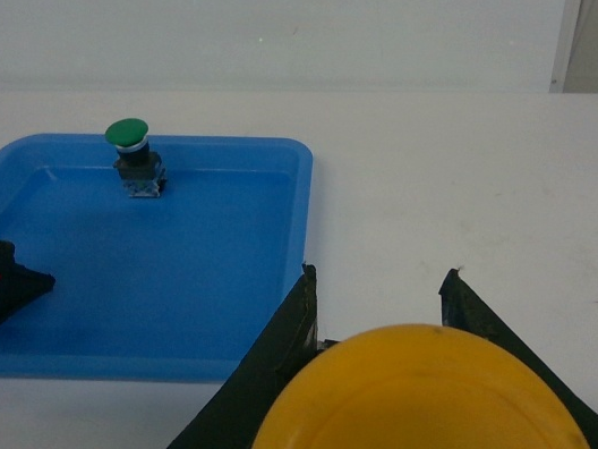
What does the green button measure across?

37 millimetres

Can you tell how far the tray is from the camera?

382 millimetres

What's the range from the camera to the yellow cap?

62 millimetres

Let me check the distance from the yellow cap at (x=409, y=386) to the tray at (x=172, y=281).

357 millimetres

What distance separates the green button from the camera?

411 millimetres

